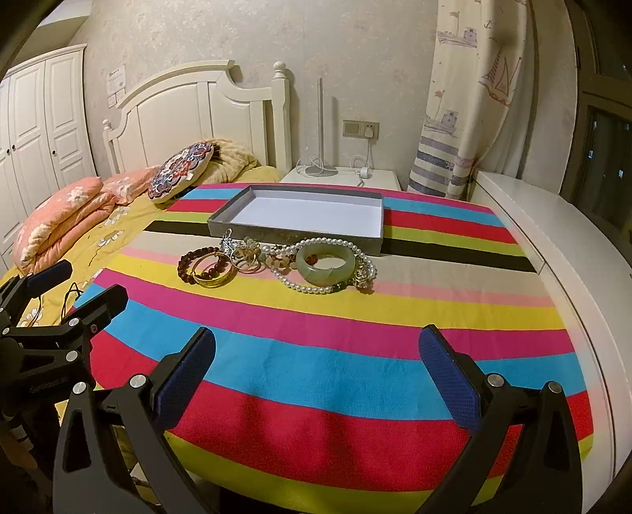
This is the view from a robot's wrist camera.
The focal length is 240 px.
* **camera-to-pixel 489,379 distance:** 6.1 cm
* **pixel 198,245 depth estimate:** 38.5 cm
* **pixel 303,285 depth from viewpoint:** 30.7 cm
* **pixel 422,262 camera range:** 33.8 cm
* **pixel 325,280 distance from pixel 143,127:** 170.1 cm
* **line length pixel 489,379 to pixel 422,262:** 29.6 cm
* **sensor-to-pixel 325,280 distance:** 29.5 cm
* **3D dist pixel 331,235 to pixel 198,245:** 22.9 cm
